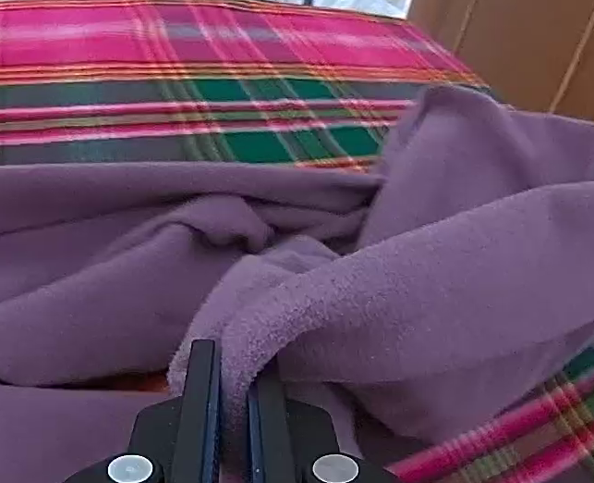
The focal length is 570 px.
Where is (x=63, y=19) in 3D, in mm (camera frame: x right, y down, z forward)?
(-202, -194, 441)

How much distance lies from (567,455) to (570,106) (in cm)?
112.6

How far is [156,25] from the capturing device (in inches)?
18.54

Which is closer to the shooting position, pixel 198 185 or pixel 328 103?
pixel 198 185

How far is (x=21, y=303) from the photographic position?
7.18 inches

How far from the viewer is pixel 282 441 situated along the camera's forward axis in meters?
0.09

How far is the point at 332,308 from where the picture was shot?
11.6cm

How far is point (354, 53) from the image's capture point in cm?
54.0

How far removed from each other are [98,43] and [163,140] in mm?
146

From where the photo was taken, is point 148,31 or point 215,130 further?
point 148,31

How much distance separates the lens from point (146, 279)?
20.8 cm

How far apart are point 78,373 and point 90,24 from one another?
0.36 m

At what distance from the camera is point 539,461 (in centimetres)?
23.8

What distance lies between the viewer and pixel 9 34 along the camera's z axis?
15.75 inches

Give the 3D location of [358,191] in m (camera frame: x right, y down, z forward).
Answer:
(0.030, -0.024, 0.274)

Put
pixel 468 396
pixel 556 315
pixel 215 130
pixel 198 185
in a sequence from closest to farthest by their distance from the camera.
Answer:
pixel 556 315
pixel 468 396
pixel 198 185
pixel 215 130

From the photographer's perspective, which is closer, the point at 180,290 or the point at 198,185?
the point at 180,290

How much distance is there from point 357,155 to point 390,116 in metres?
0.08

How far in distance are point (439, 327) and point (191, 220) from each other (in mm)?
125

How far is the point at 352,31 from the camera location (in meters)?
0.58

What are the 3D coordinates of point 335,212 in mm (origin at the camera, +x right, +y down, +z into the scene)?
(19, -14, 272)

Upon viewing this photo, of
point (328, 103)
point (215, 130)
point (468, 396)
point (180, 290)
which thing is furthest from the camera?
point (328, 103)

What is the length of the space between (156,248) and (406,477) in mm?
137
